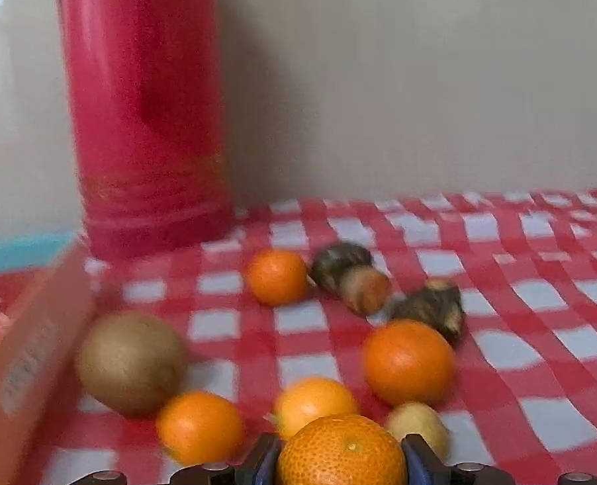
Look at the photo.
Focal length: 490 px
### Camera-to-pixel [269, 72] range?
53.9 centimetres.

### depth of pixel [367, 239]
42.5 centimetres.

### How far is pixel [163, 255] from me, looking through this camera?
42.1 centimetres.

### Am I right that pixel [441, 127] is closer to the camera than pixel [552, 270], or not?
No.

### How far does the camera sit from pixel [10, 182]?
54.5 centimetres.

